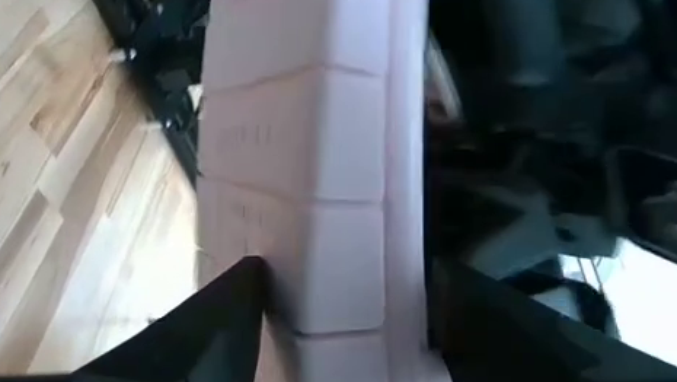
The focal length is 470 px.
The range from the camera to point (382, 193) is 0.099 metres.
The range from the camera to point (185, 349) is 0.063 metres.
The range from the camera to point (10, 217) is 0.380 metres.
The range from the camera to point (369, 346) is 0.097 metres.
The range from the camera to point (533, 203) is 0.142 metres.
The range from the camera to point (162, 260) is 0.627 metres.
